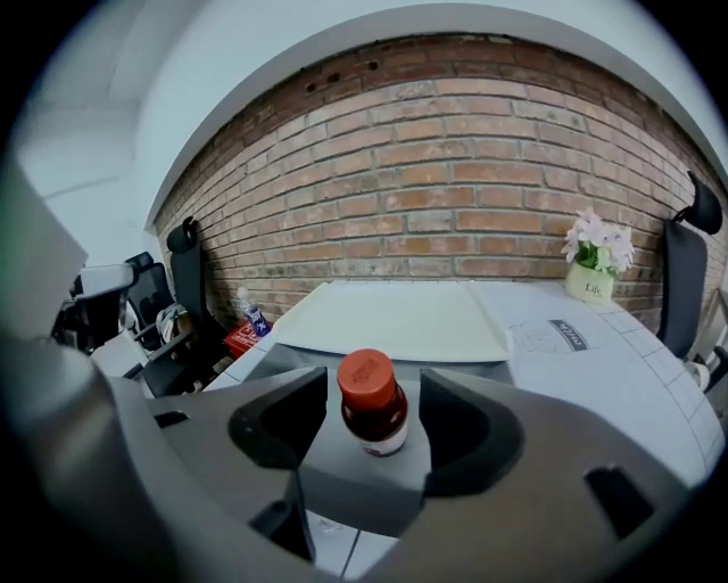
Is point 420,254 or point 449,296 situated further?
point 420,254

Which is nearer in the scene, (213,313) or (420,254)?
(420,254)

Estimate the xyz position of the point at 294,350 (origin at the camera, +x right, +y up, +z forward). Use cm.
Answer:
(-8.9, -7.5, 19.2)

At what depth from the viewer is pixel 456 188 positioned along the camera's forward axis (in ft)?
1.15

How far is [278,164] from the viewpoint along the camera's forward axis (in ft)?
1.51

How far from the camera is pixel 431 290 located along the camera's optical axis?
0.783ft

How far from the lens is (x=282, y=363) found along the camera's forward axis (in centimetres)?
18.7

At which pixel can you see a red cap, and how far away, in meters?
[372,402], 0.079 meters

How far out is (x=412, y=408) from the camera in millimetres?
155

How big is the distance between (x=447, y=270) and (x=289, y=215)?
523 millimetres

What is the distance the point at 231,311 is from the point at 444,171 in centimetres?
127.1

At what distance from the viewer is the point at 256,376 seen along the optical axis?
0.15 m

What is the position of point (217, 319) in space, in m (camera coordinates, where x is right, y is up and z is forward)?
(-1.160, -0.243, 1.077)

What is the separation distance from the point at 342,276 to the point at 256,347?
336 mm

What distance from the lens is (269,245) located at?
0.60 m

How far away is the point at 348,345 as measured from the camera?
0.16 metres

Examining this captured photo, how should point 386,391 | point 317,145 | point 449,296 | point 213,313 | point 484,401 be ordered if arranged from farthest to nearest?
1. point 213,313
2. point 317,145
3. point 449,296
4. point 386,391
5. point 484,401

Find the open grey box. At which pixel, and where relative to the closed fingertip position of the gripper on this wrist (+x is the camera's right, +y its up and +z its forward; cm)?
(264, 361), offset (-10.9, -3.0, 6.3)

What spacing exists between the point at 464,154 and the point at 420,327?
1.380 feet
